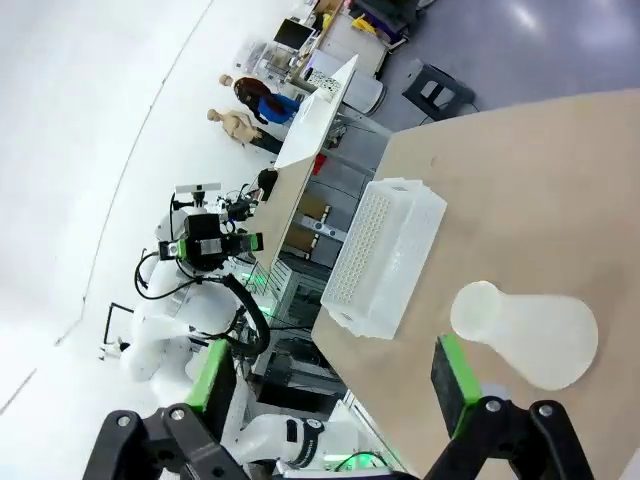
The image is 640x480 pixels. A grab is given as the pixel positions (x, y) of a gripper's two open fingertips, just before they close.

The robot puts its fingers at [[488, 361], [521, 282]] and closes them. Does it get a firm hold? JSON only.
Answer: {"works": true}

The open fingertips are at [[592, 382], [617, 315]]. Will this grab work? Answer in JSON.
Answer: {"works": false, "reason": "slips"}

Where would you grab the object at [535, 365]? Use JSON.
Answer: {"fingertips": [[478, 364], [511, 272]]}

